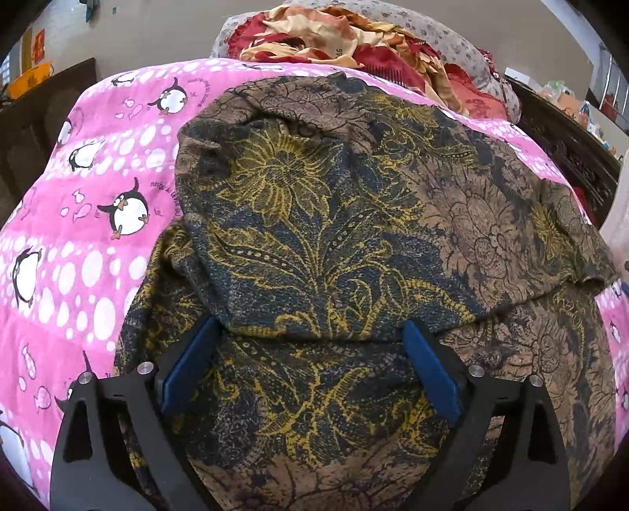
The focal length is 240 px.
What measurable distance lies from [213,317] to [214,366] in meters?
0.022

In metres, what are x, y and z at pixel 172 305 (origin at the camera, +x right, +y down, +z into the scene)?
(-0.067, 0.024, 0.102)

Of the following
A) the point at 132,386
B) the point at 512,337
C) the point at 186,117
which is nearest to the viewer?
the point at 132,386

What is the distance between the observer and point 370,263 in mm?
120

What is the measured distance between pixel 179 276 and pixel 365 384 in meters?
0.100

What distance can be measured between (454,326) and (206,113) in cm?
23.0

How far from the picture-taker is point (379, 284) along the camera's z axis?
0.114m

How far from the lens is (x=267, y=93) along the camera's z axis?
0.576ft

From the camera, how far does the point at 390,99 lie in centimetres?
20.1

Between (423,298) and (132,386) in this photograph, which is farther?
(423,298)

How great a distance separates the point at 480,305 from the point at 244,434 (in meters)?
0.134

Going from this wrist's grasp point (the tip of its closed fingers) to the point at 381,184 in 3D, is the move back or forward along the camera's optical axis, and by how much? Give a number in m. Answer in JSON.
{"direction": "forward", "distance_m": 0.024}

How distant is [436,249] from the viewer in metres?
0.129

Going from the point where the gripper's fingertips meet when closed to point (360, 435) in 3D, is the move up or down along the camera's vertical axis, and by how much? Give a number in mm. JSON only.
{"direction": "down", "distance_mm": 36}

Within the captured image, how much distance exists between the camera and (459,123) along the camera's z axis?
0.224 metres

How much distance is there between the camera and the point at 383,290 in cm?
11.3

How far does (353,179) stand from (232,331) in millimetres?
118

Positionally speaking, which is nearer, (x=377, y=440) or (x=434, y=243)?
(x=377, y=440)

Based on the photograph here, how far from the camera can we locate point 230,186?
5.38 inches

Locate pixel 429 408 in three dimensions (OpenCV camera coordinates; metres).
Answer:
(0.052, 0.067, 0.082)

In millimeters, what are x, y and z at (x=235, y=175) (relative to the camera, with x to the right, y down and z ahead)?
(-48, -51, 143)

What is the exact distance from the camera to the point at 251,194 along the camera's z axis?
137 millimetres

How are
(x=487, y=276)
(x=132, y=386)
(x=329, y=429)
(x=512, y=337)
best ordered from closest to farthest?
1. (x=132, y=386)
2. (x=329, y=429)
3. (x=512, y=337)
4. (x=487, y=276)

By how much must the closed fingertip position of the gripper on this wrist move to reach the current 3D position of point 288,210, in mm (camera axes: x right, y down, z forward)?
(-13, -60, 2)

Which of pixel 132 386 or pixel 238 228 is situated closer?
pixel 132 386

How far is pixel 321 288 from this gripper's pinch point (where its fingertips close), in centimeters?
2.8

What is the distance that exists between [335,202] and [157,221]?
0.372 feet
